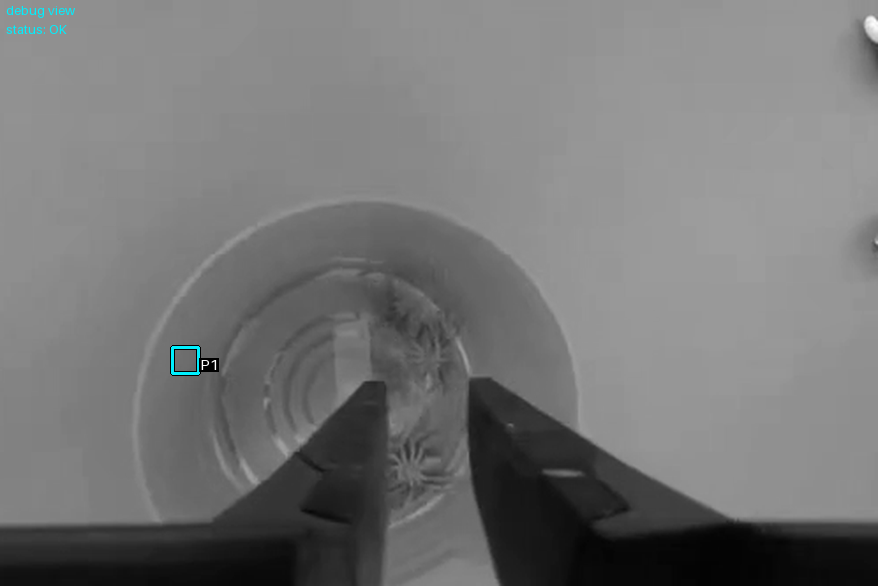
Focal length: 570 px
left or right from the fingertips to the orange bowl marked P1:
left
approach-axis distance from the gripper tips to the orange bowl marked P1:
51 millimeters
